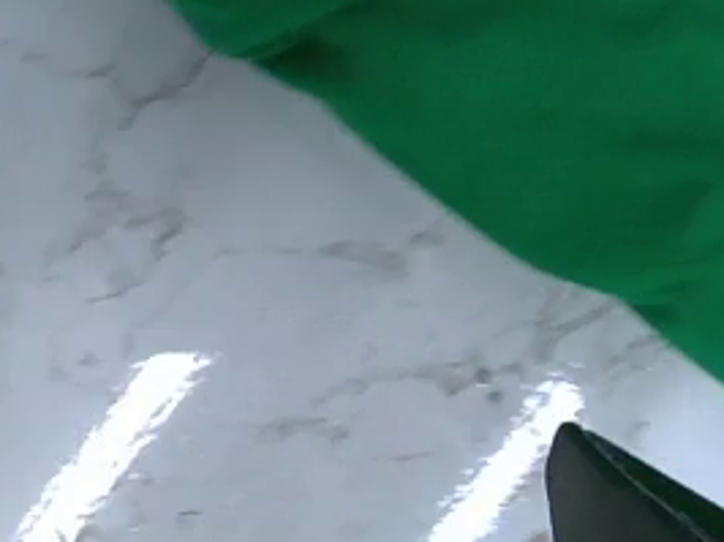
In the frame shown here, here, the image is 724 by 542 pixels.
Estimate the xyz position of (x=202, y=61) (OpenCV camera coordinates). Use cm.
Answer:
(-2.6, -3.3, 17.0)

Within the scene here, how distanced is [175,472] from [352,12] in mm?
85

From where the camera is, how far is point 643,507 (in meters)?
0.115

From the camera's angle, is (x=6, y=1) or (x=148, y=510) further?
(x=148, y=510)

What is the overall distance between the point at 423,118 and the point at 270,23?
31 millimetres

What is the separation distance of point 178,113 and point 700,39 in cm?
9.1

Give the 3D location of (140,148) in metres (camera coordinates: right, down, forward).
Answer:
(-0.036, -0.020, 0.170)

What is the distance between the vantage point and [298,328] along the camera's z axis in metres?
0.189

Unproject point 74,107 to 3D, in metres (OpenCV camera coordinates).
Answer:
(-0.045, -0.026, 0.165)

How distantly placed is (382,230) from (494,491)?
6.1 centimetres

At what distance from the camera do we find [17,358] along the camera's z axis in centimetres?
17.3

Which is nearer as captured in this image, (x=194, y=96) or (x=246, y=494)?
(x=194, y=96)

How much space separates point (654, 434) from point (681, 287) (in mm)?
35

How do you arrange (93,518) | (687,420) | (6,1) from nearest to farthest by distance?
(6,1) < (93,518) < (687,420)

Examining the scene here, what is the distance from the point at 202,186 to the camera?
17.6 cm

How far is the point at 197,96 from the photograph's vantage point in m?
0.171

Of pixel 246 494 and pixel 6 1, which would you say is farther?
pixel 246 494

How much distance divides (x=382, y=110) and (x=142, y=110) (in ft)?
0.126

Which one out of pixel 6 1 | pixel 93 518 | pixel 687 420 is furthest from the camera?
pixel 687 420

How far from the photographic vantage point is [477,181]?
0.599 ft

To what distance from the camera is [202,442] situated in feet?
0.619

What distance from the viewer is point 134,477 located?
186mm

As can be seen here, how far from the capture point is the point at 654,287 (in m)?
0.199
